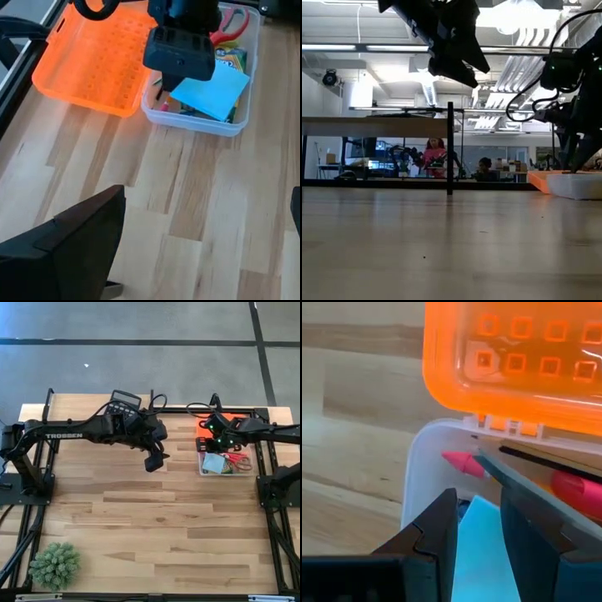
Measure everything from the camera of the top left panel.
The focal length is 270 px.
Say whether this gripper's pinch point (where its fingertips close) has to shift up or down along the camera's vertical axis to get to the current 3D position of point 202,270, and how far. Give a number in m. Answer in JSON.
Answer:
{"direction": "down", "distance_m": 0.109}

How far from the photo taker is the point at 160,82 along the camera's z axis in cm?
38.3

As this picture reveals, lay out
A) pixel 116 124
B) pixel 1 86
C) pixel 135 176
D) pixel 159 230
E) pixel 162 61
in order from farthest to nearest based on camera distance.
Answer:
pixel 1 86 → pixel 116 124 → pixel 135 176 → pixel 159 230 → pixel 162 61

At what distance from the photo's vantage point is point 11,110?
394 mm

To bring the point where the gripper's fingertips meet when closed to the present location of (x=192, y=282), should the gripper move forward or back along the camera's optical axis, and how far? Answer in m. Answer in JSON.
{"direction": "forward", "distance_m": 0.171}

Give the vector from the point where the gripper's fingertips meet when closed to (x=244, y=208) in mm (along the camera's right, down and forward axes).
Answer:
(84, 49, 197)

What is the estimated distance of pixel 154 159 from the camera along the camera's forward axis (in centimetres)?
34.5

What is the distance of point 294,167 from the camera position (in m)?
0.317

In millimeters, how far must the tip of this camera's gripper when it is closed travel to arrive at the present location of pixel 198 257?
207

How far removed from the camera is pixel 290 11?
412 millimetres

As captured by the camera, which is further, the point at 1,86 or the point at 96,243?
the point at 1,86

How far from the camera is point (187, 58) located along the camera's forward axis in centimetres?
25.7

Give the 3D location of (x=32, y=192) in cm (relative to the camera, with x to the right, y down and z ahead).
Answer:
(-13.8, 5.0, 34.4)

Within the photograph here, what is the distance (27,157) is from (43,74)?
0.355 ft

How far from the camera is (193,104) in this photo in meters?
0.338

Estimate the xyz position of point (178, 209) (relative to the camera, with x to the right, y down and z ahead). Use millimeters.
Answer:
(34, 70, 313)

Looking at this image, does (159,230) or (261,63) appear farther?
(261,63)

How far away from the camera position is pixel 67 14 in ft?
1.349

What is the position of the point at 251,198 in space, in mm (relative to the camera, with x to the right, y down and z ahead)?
(120, 58, 307)

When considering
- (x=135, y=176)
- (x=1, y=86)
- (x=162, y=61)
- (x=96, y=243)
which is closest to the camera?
(x=96, y=243)

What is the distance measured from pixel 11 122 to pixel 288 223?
0.378m

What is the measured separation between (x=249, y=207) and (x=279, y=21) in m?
0.329

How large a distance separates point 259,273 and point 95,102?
27.9cm

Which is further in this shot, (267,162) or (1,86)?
(1,86)

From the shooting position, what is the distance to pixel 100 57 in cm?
42.1

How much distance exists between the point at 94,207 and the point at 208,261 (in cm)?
23.8

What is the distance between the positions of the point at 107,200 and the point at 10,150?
32.6cm
